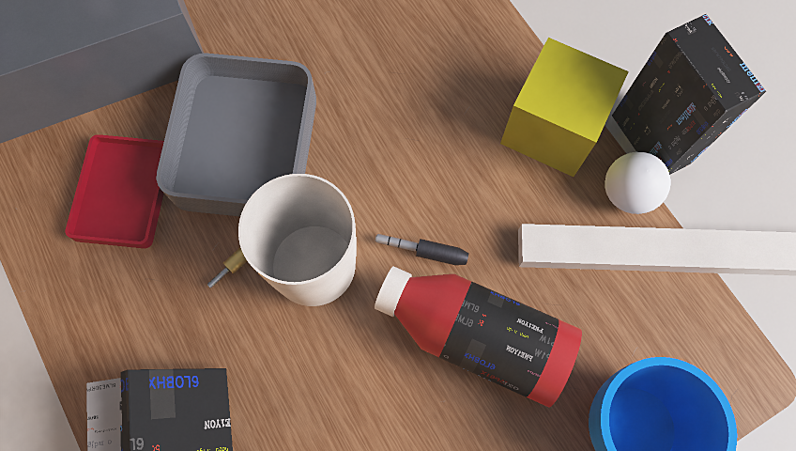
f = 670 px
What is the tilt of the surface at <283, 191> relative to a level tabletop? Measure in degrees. 88 deg.
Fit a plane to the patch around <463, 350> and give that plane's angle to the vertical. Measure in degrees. 42 deg.
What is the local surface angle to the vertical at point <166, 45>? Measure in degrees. 0 deg.
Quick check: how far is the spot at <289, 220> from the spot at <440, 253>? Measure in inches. 4.1 inches.
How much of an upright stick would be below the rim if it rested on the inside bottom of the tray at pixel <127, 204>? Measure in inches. 0.3 inches.
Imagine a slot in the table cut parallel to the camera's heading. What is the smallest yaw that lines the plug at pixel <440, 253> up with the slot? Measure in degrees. 77 deg.
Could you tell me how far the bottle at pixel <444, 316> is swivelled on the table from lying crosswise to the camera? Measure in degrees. 24 deg.
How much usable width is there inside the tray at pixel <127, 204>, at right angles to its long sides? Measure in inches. 2.1 inches.
